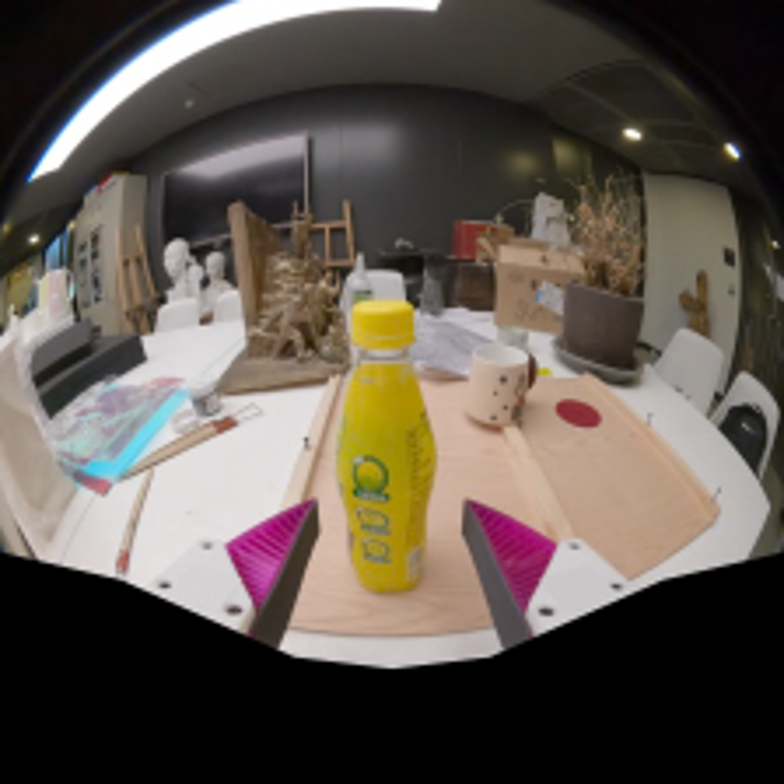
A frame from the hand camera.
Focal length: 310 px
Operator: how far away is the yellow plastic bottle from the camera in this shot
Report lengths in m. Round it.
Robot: ~0.15 m
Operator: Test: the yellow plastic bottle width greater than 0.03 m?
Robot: Yes
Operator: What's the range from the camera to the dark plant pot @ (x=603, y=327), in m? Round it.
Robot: ~0.55 m
